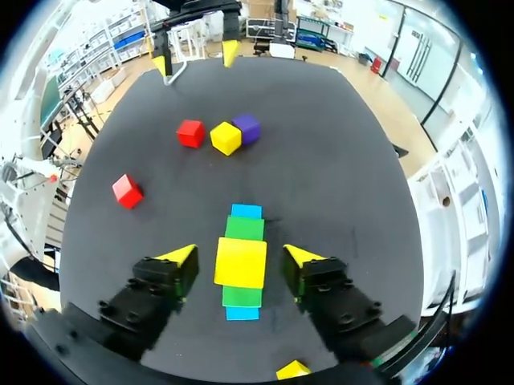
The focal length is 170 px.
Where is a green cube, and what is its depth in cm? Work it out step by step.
Location: (249, 228)
Edge pixels: (226, 226), (264, 230)
Size in pixels = sqrt((264 - 226)**2 + (230 - 226)**2) = 38 px
True size ~ 3.1 cm
Depth = focal length * true size / size in pixels = 170 * 3.1 / 38 = 13.9 cm
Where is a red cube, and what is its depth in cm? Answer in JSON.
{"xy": [191, 130], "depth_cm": 22.5}
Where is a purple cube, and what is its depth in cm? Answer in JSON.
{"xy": [246, 123], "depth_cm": 22.9}
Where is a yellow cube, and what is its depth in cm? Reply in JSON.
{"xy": [226, 135], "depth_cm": 21.8}
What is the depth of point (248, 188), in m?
0.218
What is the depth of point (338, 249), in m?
0.180
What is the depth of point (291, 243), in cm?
18.6
